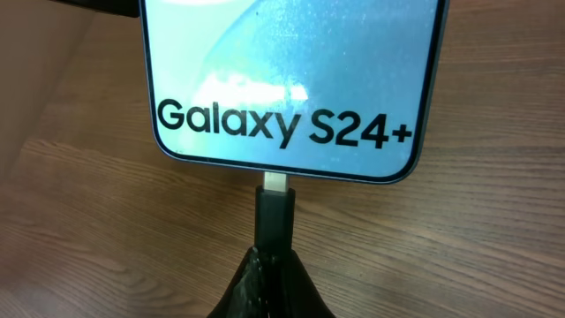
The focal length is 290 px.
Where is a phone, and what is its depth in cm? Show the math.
Location: (291, 79)
Edge pixels: (149, 91), (431, 91)
Apparent span = 431 - 149 = 282 px
Physical span ~ 7.2 cm
Depth = focal length * physical span / apparent span = 290 * 7.2 / 282 = 7.4 cm
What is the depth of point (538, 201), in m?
0.281
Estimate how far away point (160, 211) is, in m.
0.450
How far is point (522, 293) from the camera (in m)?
0.262
